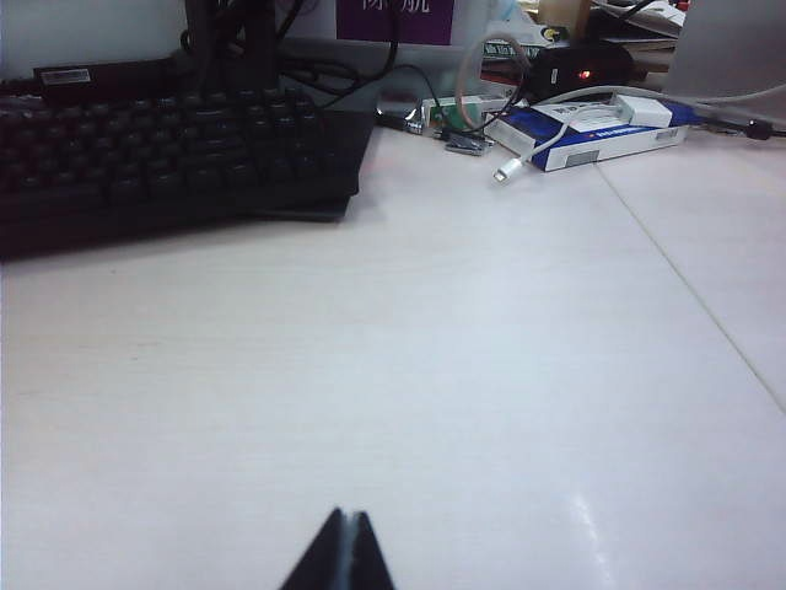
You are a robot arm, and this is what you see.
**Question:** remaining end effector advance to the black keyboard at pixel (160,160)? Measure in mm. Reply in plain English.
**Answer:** Roughly 310 millimetres ahead of the tips.

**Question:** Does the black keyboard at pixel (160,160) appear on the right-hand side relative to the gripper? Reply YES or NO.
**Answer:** NO

